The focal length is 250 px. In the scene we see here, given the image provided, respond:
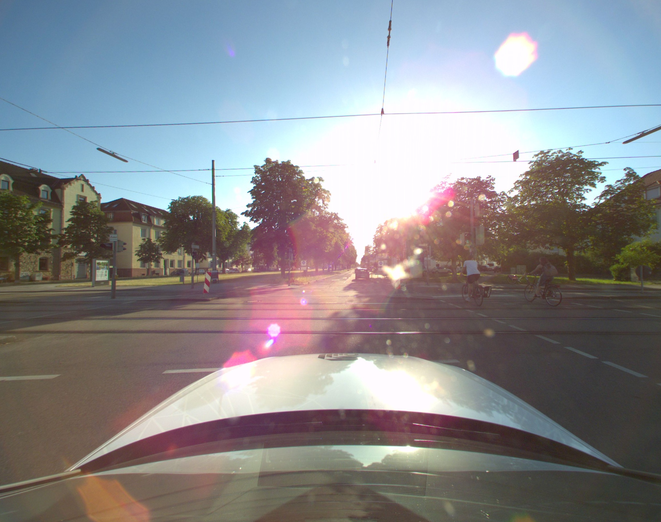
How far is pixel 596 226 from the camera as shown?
19.7 metres

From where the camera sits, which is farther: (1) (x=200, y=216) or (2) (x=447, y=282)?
(1) (x=200, y=216)

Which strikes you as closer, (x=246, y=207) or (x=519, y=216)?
(x=519, y=216)

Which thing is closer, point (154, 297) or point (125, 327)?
point (125, 327)

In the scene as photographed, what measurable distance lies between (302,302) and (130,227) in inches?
2271

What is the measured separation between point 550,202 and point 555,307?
18.0 meters

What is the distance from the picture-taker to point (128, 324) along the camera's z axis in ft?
21.3

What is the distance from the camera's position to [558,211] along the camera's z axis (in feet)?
63.2

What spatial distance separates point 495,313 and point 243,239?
56999mm

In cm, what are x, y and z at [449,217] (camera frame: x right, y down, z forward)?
(950, -344, 2046)

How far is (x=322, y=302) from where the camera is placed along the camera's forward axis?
10.2 meters

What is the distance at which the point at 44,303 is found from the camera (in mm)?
10971

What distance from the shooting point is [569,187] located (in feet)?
69.1

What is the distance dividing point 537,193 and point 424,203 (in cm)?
922

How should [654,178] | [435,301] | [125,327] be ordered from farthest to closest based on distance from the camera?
[654,178] > [435,301] > [125,327]

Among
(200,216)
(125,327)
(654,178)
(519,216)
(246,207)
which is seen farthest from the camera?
(200,216)

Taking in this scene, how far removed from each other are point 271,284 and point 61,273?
40.4m

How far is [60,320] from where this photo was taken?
7078 millimetres

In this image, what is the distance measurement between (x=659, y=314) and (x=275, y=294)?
570 inches

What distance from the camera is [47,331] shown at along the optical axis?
5.79m

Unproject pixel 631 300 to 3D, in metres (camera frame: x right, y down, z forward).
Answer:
(11.71, 1.60, 9.78)

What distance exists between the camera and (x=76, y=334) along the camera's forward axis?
5504 millimetres

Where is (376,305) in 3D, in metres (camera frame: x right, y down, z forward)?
(1.55, 1.70, 9.30)
